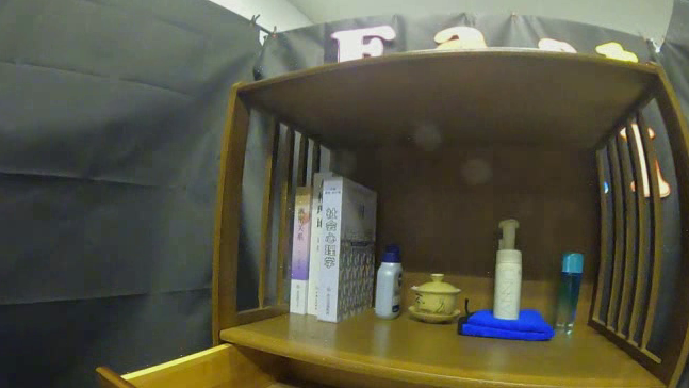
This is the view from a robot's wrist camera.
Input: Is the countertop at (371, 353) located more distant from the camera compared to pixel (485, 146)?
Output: No
